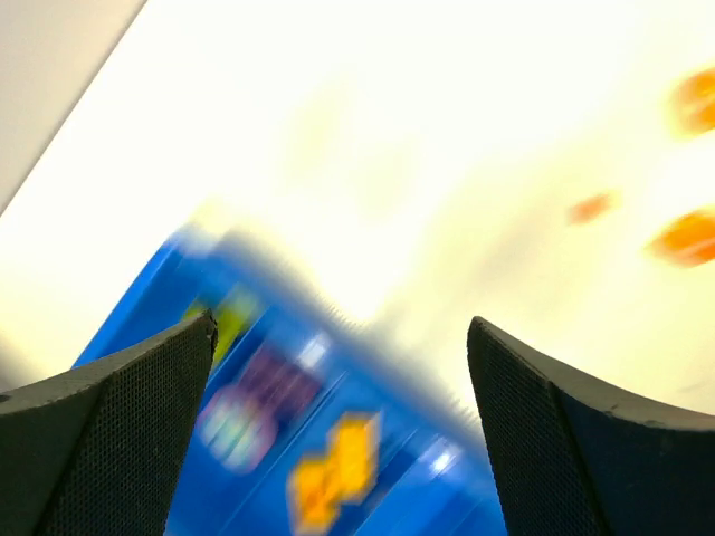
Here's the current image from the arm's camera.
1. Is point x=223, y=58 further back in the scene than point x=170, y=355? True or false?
true
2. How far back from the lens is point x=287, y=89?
About 41.2 cm from the camera.
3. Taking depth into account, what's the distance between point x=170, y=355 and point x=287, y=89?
Just about 35.5 cm.
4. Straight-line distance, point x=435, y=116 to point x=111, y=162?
It comes to 32.1 cm.
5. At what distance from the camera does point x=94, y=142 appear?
I'd estimate 43.7 cm.
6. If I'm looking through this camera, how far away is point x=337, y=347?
It's about 39.6 cm away.
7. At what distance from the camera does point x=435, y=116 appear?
39.5 cm.
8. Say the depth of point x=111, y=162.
It's 43.4 cm away.
